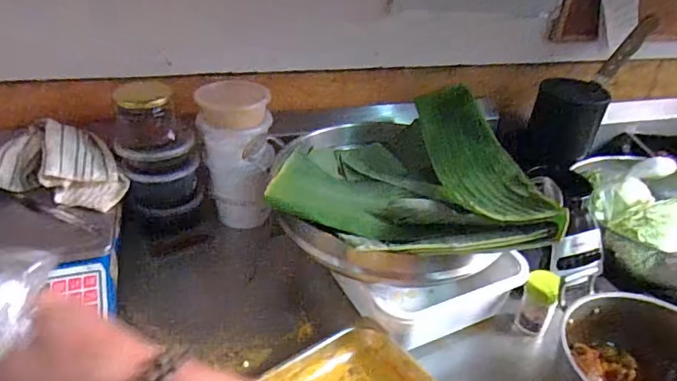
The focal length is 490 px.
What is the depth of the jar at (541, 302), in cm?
66.1
